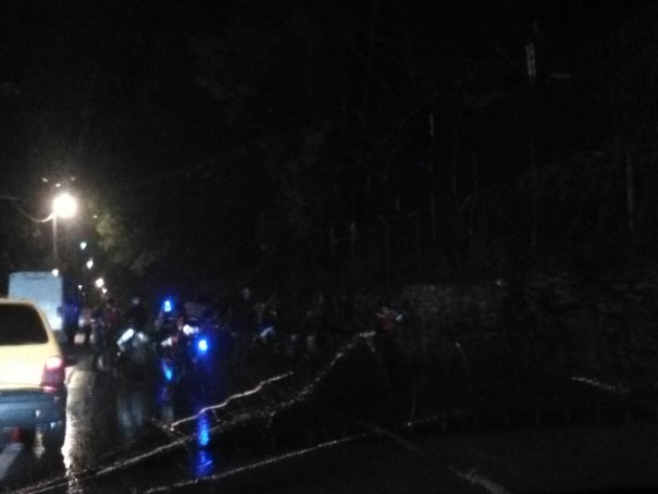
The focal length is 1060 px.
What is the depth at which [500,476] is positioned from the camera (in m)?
5.81

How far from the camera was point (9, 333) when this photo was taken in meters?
10.4

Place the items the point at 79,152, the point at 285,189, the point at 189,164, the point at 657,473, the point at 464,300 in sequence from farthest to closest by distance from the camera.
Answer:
the point at 79,152 → the point at 189,164 → the point at 285,189 → the point at 464,300 → the point at 657,473

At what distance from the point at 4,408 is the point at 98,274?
5090 centimetres

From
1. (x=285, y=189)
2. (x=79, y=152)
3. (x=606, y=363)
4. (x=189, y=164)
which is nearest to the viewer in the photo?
(x=606, y=363)

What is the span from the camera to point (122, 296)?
42348 mm

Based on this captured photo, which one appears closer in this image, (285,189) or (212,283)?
(285,189)

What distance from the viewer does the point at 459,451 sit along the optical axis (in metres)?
6.84

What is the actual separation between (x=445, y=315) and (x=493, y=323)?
2091 millimetres

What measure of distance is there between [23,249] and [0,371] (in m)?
32.1

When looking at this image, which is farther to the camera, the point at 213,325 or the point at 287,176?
the point at 287,176

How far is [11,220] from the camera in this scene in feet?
128

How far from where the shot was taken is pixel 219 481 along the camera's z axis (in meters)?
6.65

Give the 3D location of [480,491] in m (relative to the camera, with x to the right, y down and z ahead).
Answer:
(0.76, 1.24, 5.35)

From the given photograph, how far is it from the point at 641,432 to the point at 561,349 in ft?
20.0

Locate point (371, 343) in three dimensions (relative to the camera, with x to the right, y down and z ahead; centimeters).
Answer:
(63, 143, 1573)

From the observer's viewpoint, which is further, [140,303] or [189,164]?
[189,164]

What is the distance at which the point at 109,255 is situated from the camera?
40.7 meters

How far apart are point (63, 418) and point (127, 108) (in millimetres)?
22853

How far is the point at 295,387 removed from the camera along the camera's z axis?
14824 mm

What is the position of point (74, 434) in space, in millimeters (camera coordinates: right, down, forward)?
(-2800, 2064, 11606)

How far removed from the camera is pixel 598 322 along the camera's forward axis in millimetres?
11975

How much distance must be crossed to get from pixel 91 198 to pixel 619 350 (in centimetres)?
2857
